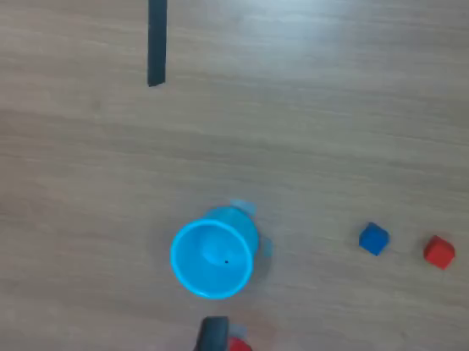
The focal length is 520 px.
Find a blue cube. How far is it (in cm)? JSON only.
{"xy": [373, 237], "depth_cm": 60.9}
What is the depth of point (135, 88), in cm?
65.3
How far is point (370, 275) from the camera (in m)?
0.648
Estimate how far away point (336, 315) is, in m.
0.669
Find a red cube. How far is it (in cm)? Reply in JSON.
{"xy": [438, 253], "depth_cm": 59.8}
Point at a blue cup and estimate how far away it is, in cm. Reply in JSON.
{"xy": [213, 249], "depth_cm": 67.6}
